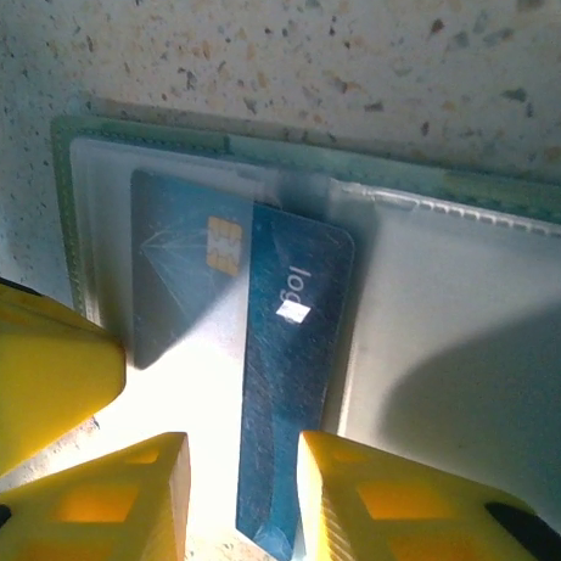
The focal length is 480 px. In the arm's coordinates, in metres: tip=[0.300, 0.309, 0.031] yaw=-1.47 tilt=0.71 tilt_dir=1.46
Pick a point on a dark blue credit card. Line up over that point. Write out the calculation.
Dark blue credit card: at (290, 348)
Going straight down, the gripper lands at: (291, 416)
Gap right in the picture ≈ 0.000 m
Gap up in the picture ≈ 0.016 m
Picture right, in the arm's axes = (cos(yaw), sin(yaw)) = (cos(-1.47), sin(-1.47)) = (0.101, -0.995)
Picture up, in the arm's axes = (-sin(yaw), cos(yaw)) = (0.995, 0.101)
Move = gap right * picture right + gap up * picture up = 0.000 * (0.101, -0.995) + 0.016 * (0.995, 0.101) = (0.016, 0.002) m
New position = tip + move = (0.300, 0.309) + (0.016, 0.002) = (0.316, 0.311) m
Distance to move = sqrt(0.016^2 + 0.002^2) = 0.016 m
Lined up already (within 0.02 m)? 0.016 < 0.02, so yes
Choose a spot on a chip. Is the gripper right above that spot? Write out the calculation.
Chip: at (224, 246)
Going straight down, the gripper lands at: (291, 416)
Gap right in the picture ≈ -0.017 m
Gap up in the picture ≈ 0.036 m
Picture right, in the arm's axes = (cos(yaw), sin(yaw)) = (cos(-1.47), sin(-1.47)) = (0.101, -0.995)
Picture up, in the arm's axes = (-sin(yaw), cos(yaw)) = (0.995, 0.101)
Move = gap right * picture right + gap up * picture up = -0.017 * (0.101, -0.995) + 0.036 * (0.995, 0.101) = (0.034, 0.021) m
New position = tip + move = (0.300, 0.309) + (0.034, 0.021) = (0.334, 0.330) m
Distance to move = sqrt(0.034^2 + 0.021^2) = 0.040 m
Lined up (within 0.02 m)? 0.040 >= 0.02, so no
